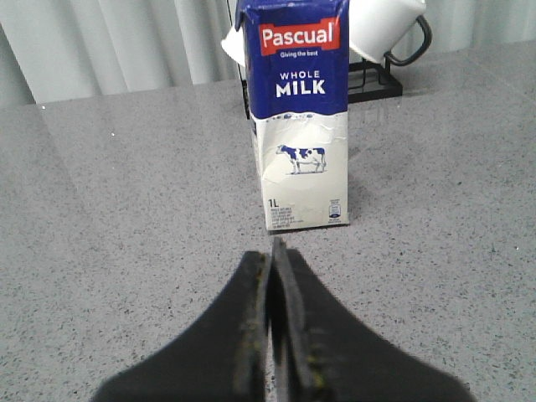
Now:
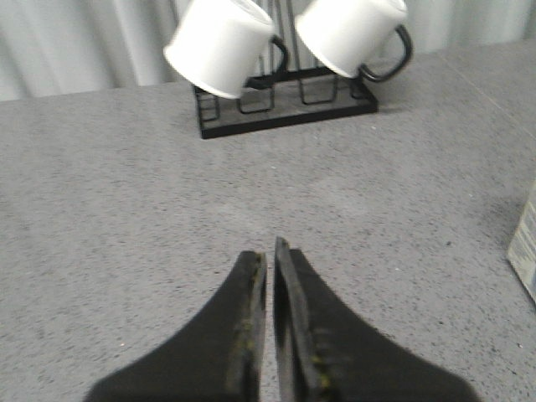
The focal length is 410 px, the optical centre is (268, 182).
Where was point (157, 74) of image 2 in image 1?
[208, 73]
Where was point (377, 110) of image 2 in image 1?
[402, 93]
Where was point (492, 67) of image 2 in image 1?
[511, 59]
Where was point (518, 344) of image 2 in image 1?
[517, 248]
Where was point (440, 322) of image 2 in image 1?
[450, 235]
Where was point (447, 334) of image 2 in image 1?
[455, 242]
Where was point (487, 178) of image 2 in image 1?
[499, 139]
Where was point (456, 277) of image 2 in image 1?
[466, 206]
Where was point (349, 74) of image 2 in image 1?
[376, 60]
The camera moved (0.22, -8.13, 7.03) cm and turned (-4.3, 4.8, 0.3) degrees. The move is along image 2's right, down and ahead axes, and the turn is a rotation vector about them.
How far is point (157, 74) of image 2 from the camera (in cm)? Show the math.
Match in image 1: (208, 73)
Lens distortion: small
Without the rotation = (208, 73) rotated by (4.3, -4.8, -0.3) degrees = (170, 38)
Parallax in y = 38 − 74 = -36 px
Pixels from centre = 38 − 182 = -144 px
Depth = (focal length × move down − pixels from centre × move ahead) / parallax = (410 × (-8.13) − (-144) × 7.03) / (-36) = (-3333.3 − (-1012.32)) / (-36) = -2320.98 / (-36) = 64.5 cm
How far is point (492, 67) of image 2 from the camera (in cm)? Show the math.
Match in image 1: (511, 59)
Lens distortion: small
Without the rotation = (511, 59) rotated by (4.3, -4.8, -0.3) degrees = (471, 30)
Parallax in y = 30 − 67 = -37 px
Pixels from centre = 30 − 182 = -152 px
Depth = (focal length × move down − pixels from centre × move ahead) / parallax = (410 × (-8.13) − (-152) × 7.03) / (-37) = (-3333.3 − (-1068.56)) / (-37) = -2264.74 / (-37) = 61.2 cm
